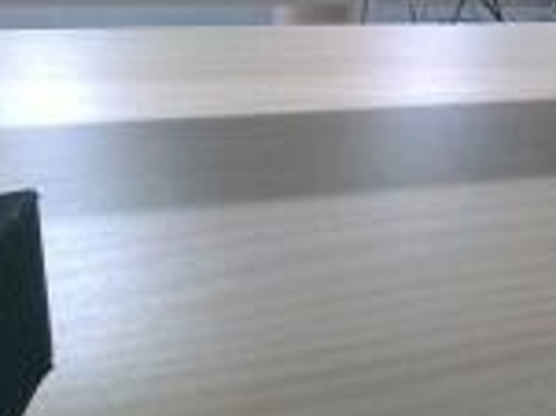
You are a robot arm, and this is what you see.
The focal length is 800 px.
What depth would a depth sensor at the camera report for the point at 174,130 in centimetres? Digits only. 25.4
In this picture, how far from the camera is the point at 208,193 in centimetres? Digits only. 21.9
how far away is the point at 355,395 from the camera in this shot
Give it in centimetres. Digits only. 15.4
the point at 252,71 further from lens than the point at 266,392 yes
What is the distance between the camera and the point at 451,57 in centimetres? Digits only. 34.8
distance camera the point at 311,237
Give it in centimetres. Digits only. 20.3
